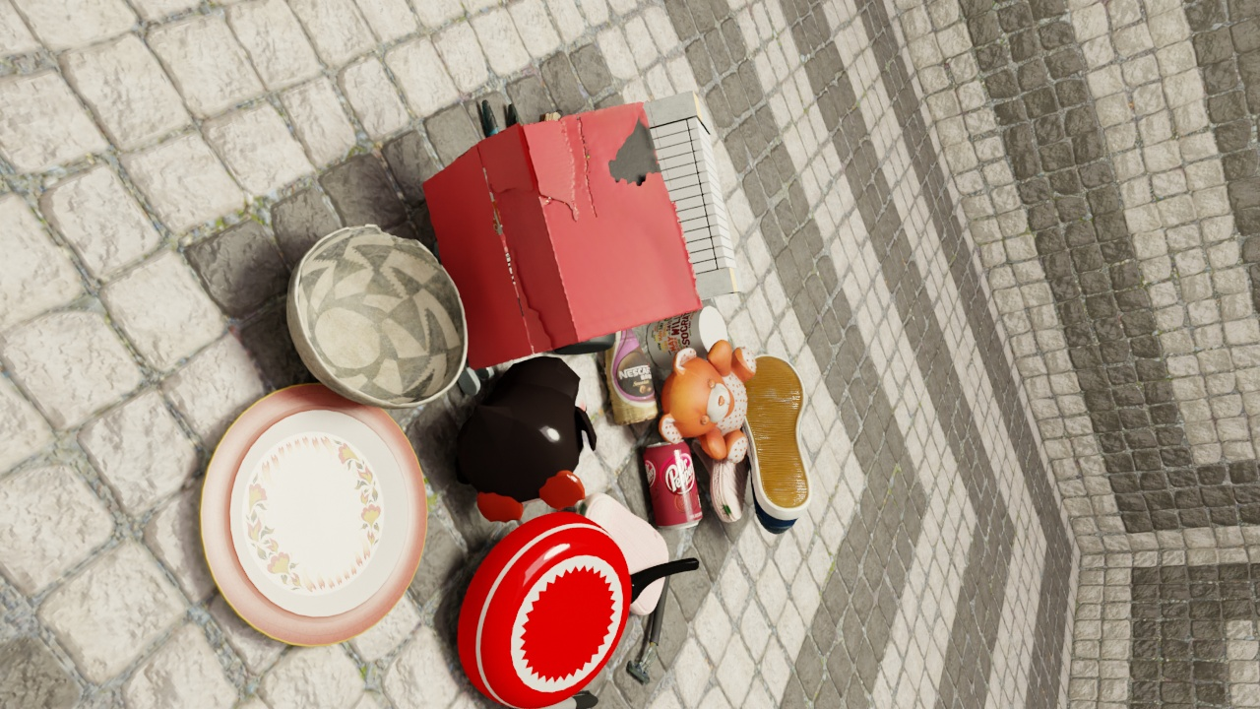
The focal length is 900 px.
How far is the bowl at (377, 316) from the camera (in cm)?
84.4
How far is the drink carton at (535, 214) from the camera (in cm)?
108.2
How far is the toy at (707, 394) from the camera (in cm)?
121.0
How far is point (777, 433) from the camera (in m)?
1.286
